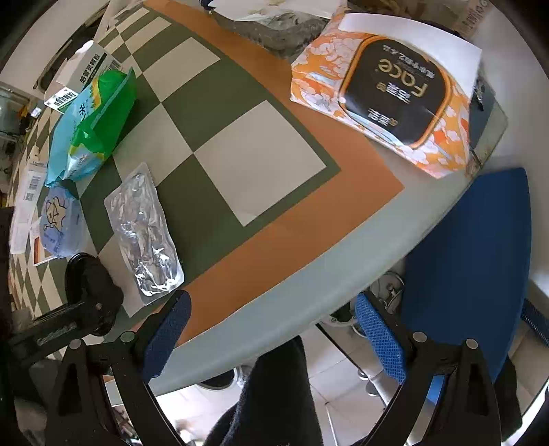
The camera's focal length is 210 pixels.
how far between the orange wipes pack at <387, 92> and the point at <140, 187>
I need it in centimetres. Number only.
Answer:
21.8
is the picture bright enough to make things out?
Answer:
yes, it's well lit
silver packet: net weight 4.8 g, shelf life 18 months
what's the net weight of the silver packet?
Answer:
4.8 g
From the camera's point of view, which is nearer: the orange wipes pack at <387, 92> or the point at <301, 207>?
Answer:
orange wipes pack at <387, 92>
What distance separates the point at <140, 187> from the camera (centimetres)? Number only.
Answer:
16.9
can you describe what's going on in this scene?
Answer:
it's a tilted view looking down at a table with a checked covering, with various packets and small boxes scattered on it. a dark gripper reaches in from the left near a shiny silver packet. there's a blue seat on the right, and dark legs and a pale floor show below the table.
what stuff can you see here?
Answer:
a silver packet, a green and blue packet, an orange patterned pack, some small white boxes, a checked table, a blue seat and part of a dark gripper.
